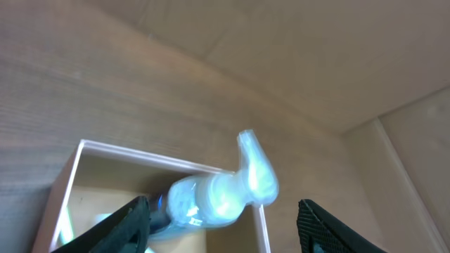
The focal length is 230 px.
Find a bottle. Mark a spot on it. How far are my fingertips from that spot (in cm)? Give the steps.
Where the fingertips would meet: at (223, 208), depth ≈ 9.5 cm
Bottle: at (208, 197), depth ≈ 18.6 cm
Ahead = object depth − fingertip depth = 18.6 − 9.5 = 9.1 cm
Right of the fingertips ≈ -1.3 cm
Down from the fingertips ≈ 2.4 cm
Total distance = √(ahead² + right² + down²) = √(9.1² + (-1.3)² + 2.4²) = 9.5 cm
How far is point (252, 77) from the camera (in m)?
0.554
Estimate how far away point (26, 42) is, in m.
0.267
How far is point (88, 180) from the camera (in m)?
0.219
